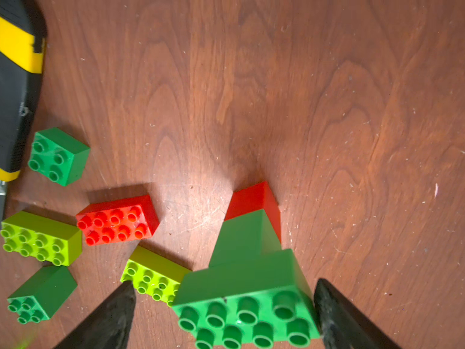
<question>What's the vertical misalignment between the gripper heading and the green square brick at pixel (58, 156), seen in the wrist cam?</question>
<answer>31 mm up.</answer>
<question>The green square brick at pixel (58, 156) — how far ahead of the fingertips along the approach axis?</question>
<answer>82 mm.</answer>
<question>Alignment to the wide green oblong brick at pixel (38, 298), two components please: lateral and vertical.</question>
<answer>179 mm left and 95 mm down.</answer>
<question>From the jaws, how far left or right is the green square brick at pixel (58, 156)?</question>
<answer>130 mm left.</answer>
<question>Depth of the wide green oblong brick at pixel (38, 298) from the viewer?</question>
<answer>192 mm.</answer>
